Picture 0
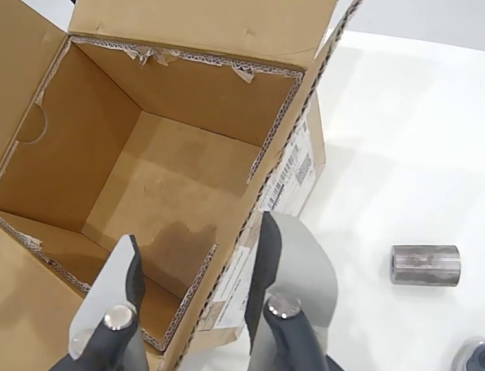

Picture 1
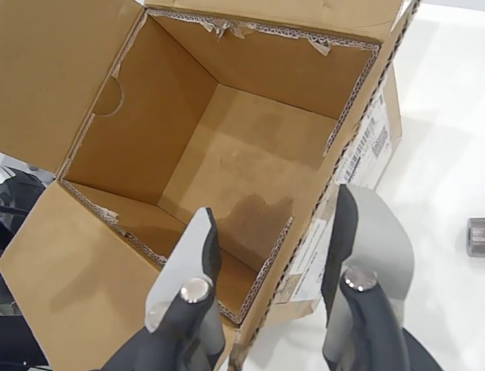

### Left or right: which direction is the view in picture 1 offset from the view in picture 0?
left

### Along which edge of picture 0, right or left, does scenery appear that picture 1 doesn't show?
right

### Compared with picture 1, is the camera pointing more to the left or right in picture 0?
right

